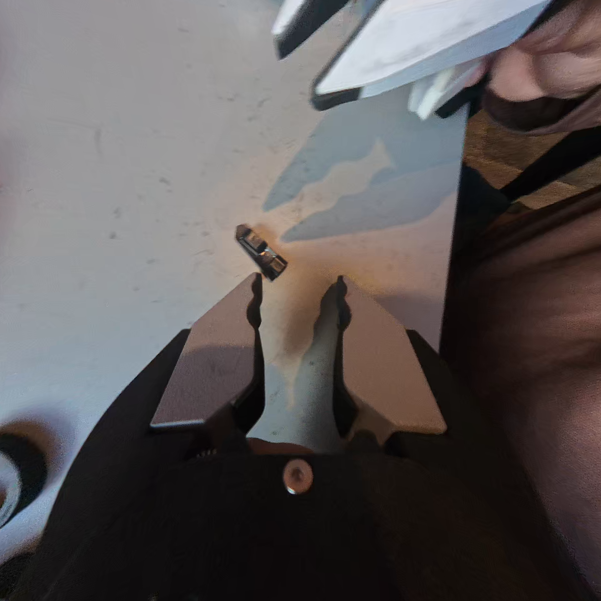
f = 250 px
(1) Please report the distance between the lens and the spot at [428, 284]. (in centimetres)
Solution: around 17.4 cm
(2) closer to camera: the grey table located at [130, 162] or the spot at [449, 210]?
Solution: the grey table located at [130, 162]
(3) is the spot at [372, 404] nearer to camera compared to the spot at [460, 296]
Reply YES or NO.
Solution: YES
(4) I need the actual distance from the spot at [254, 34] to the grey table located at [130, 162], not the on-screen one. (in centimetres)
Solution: around 11.6 cm
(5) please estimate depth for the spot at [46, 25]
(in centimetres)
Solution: around 14.4 cm
